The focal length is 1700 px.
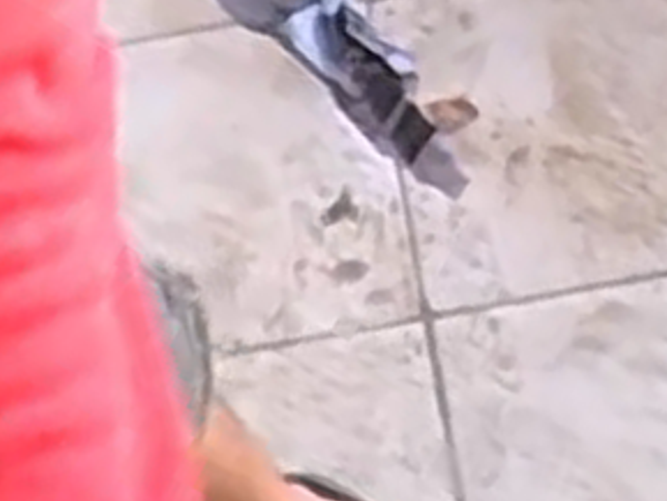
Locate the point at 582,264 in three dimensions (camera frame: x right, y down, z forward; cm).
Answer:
(19.6, 1.1, 132.7)

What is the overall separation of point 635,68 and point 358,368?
1.114 feet

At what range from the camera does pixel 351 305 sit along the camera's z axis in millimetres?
1323

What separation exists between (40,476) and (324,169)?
104.4 centimetres

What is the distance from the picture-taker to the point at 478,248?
4.395 ft

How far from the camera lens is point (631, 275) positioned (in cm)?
131.6

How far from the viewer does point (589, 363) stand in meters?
1.30

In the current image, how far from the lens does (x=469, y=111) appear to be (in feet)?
4.53

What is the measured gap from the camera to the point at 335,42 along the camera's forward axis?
4.648ft

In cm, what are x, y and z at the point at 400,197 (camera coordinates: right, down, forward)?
(5.4, -4.3, 136.3)

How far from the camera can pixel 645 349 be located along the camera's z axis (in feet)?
4.24

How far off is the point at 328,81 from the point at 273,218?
0.13 m

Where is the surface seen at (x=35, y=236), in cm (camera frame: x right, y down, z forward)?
(-6.0, -0.3, 34.9)

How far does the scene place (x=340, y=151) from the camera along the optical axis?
54.46 inches

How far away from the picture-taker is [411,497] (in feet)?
4.20

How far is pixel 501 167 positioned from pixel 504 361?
164 mm
